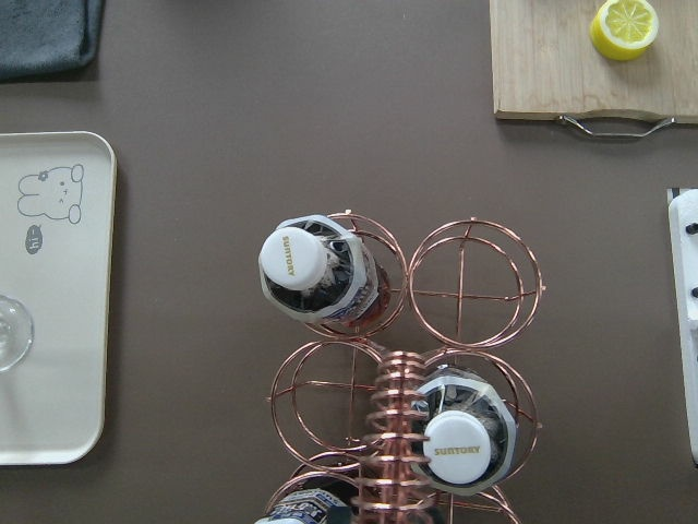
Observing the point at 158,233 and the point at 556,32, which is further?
the point at 556,32

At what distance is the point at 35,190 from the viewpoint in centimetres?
49.3

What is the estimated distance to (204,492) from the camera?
44.8 cm

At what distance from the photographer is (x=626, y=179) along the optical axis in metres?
0.495

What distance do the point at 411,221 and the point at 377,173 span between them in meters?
0.058

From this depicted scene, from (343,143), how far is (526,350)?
0.866ft

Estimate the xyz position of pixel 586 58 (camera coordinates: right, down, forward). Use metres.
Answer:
(0.240, -0.209, 0.513)

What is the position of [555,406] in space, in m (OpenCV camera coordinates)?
(0.187, 0.128, 0.459)

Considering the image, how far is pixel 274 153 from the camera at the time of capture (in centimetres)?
50.1

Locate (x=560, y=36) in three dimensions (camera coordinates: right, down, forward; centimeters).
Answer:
(21.5, -23.4, 51.8)

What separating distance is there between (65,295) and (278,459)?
9.86 inches

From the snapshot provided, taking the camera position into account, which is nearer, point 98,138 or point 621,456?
point 621,456

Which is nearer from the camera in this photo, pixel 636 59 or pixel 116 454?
pixel 116 454

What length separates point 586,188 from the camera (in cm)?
49.4

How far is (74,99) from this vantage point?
1.675ft

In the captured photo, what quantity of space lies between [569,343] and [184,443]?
0.362 meters

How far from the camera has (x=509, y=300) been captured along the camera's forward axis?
47.5 centimetres

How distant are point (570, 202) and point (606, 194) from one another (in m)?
0.037

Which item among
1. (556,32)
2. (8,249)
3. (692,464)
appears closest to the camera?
(692,464)

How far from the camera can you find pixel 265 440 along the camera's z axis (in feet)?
1.494

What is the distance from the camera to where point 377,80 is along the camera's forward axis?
0.514m

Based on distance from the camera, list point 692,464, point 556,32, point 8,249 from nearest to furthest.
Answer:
point 692,464, point 8,249, point 556,32

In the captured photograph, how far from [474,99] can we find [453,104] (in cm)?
2.3
